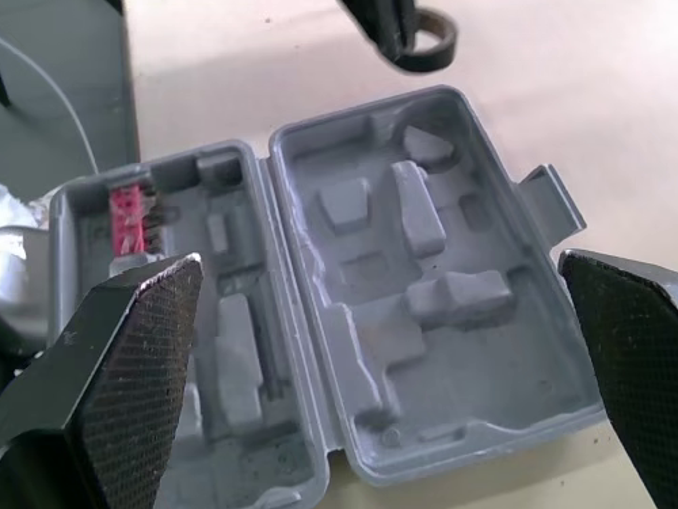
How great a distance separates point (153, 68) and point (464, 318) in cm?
27.8

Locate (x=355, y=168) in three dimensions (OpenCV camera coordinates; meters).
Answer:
(0.010, -0.051, 0.312)

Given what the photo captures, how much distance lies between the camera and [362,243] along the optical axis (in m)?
0.291

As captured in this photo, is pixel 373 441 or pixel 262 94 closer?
pixel 373 441

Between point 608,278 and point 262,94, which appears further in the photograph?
point 262,94

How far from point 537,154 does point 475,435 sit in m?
0.166

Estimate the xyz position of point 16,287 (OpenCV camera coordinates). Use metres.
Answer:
(-0.229, 0.023, 0.374)

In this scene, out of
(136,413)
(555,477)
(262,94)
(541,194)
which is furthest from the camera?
(262,94)

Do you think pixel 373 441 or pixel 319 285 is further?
pixel 319 285

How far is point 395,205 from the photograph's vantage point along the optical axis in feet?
0.963

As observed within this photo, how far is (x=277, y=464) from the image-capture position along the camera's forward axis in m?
0.237

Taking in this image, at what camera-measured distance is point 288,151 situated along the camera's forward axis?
0.316 meters

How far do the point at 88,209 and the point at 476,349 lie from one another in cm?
23.5

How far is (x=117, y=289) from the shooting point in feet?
0.249

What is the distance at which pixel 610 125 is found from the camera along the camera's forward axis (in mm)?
311

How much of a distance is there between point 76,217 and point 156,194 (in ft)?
0.161

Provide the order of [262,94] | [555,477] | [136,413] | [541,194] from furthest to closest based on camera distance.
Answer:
[262,94], [541,194], [555,477], [136,413]

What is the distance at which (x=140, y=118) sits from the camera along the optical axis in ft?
1.157

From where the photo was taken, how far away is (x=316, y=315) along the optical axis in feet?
0.846

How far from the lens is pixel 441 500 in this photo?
8.99 inches

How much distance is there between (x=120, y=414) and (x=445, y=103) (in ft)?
0.933

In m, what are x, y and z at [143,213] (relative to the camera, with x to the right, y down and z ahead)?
(-0.111, -0.023, 0.300)

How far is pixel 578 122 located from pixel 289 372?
223 mm
